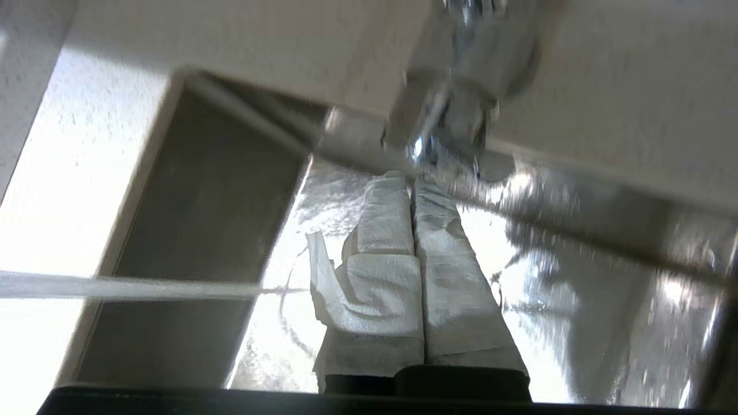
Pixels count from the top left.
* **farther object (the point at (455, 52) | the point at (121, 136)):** The point at (121, 136).
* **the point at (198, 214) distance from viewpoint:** 374 mm.
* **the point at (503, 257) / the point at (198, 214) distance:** 327 mm.
